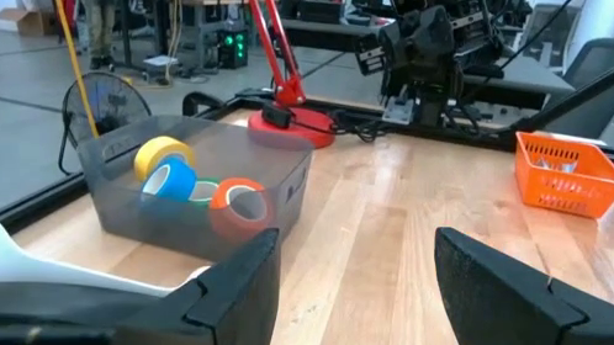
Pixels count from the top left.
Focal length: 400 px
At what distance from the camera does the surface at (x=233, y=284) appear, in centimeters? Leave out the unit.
7.3
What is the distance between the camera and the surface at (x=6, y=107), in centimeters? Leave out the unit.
318.8
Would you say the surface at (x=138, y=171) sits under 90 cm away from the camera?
Yes.
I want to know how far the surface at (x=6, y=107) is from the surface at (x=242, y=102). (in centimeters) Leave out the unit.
331.2
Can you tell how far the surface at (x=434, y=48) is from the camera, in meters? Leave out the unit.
0.506
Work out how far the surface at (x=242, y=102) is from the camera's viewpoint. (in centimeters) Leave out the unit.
77.9
